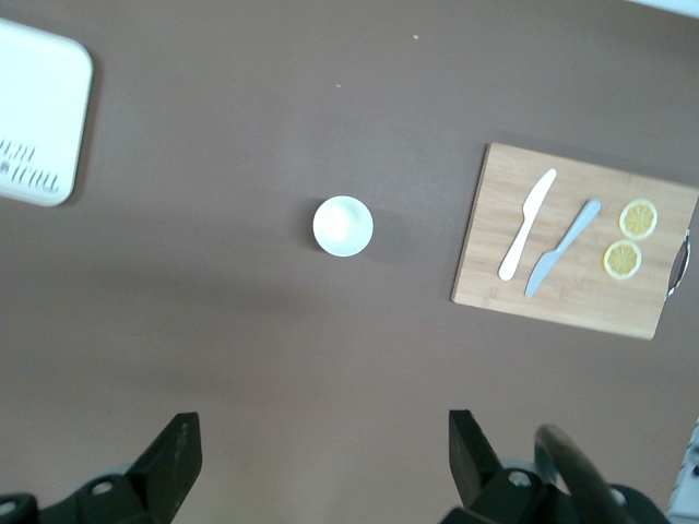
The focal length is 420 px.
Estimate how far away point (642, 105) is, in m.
0.618
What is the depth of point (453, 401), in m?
0.668
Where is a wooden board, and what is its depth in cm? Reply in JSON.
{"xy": [579, 295], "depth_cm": 64.5}
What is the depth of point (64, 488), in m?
0.650
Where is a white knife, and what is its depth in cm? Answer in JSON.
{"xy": [532, 204], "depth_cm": 61.7}
